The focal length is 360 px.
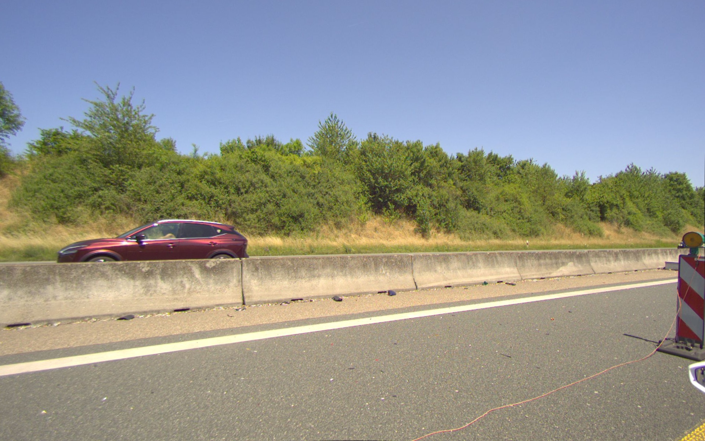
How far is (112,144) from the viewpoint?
25615mm

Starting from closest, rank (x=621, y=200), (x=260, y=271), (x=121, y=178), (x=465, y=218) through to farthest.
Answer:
(x=260, y=271) < (x=121, y=178) < (x=465, y=218) < (x=621, y=200)

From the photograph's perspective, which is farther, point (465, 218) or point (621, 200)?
point (621, 200)

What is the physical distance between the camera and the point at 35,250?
1777 centimetres

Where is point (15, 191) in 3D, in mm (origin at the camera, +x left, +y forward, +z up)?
(21119, 22494, 1882)

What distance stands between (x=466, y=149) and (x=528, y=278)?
4457 centimetres

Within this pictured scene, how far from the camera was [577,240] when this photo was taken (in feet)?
149

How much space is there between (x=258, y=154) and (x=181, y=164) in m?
6.46

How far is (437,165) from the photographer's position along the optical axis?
1697 inches

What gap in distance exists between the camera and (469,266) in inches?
384

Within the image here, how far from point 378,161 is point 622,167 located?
226 feet

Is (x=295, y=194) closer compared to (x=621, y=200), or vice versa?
(x=295, y=194)

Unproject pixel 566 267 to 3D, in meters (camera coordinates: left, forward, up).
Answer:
(-6.99, 11.97, -1.41)

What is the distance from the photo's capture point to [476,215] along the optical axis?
40548 mm

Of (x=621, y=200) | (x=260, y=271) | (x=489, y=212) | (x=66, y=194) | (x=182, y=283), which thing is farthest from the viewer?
(x=621, y=200)

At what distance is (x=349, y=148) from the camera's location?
43.4m

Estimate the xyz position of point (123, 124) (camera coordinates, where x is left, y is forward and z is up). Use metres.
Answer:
(17.63, 27.46, 7.24)

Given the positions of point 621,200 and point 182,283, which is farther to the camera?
point 621,200

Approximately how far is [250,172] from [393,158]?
49.0 ft

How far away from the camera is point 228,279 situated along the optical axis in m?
6.50

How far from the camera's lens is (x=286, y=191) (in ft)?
98.0

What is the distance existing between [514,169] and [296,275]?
67.8 metres

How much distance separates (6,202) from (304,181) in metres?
20.0
